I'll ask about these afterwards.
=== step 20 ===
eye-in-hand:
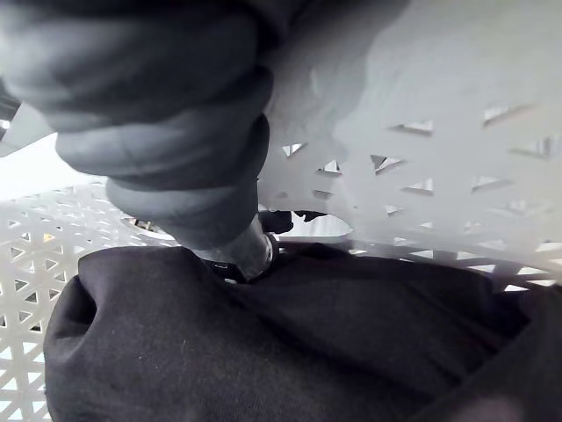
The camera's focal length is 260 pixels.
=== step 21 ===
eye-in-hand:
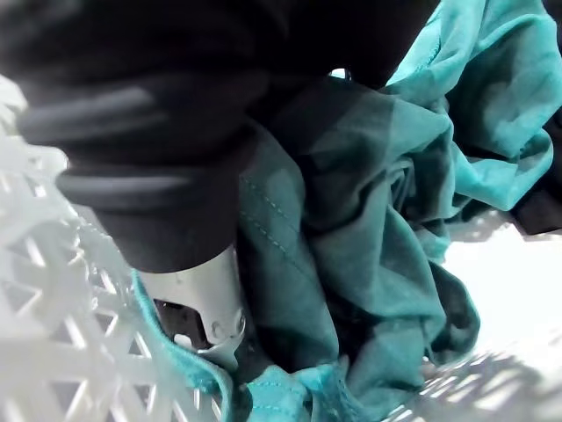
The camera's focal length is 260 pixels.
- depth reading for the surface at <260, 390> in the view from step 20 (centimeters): 8.1
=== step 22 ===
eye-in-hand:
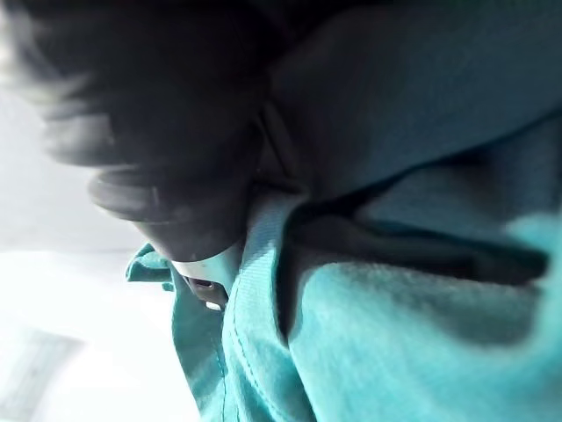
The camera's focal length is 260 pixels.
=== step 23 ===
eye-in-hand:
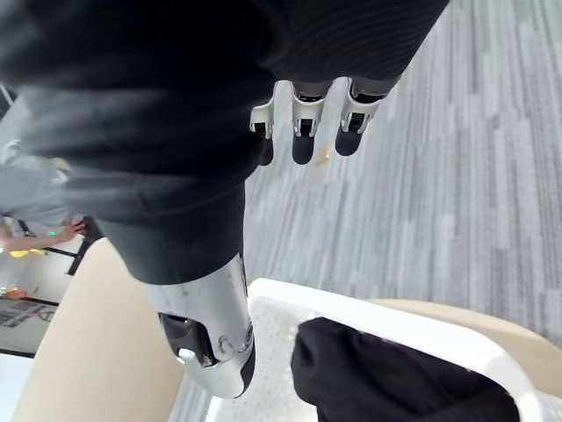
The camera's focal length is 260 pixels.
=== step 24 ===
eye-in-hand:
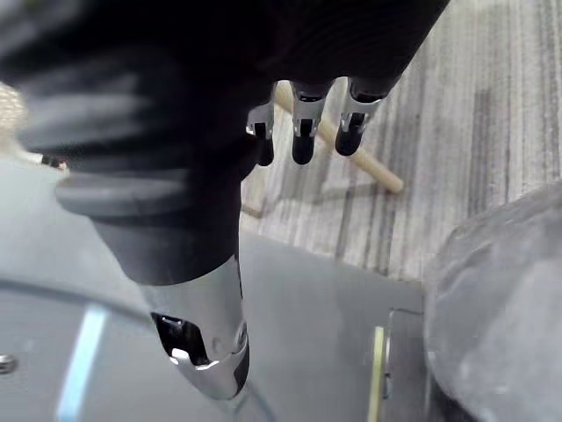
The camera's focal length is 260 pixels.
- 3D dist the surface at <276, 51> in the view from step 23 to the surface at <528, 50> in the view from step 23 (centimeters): 94.4
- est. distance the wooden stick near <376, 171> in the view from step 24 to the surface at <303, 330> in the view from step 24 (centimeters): 31.5
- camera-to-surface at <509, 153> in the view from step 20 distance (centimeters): 6.2
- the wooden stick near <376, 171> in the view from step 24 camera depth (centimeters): 43.6
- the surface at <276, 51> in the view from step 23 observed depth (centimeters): 5.8
